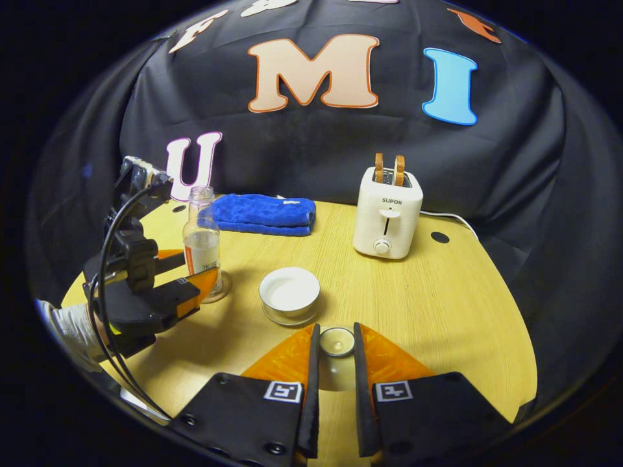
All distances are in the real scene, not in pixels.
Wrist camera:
- Pixel [284, 237] is how far from pixel [350, 307]?
- About 274 mm
- What's the depth to pixel [243, 91]?
- About 497 mm
- How far is pixel [373, 102] from where the picture was taken?
- About 467 mm
- Guess how far pixel [389, 299] is from the lens.
- About 334 mm
